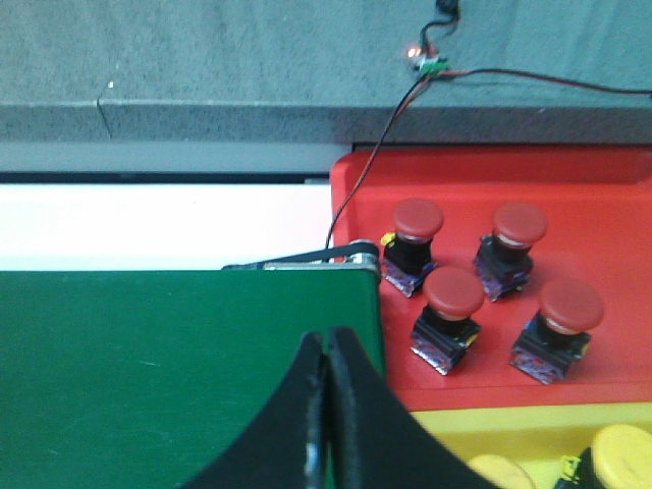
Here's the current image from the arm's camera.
- How far from the camera would you say the red tray at pixel (611, 234) is? Roughly is fine. Write numbers in words.
- Forty-five centimetres.
- What depth would a depth sensor at the camera report for point (412, 106)? Roughly is fine. Write numbers in words.
- Forty-three centimetres.
- What is the distance between point (235, 222) and the red tray at pixel (611, 234), measured point to point? Roughly is fine. Write numbers in words.
- Thirty-four centimetres.
- Please compute the straight-line distance between point (341, 333) and point (412, 106). Roughly is fine. Write numbers in words.
- Thirty-five centimetres.
- From point (300, 231), how far is point (290, 49)? Roughly is fine. Write numbers in words.
- Eighteen centimetres.
- Depth to point (235, 222), please. Roughly is fine. Write numbers in words.
- Forty-seven centimetres.
- Which is closer to where the photo was taken from, point (341, 333) or point (198, 63)?
- Point (341, 333).
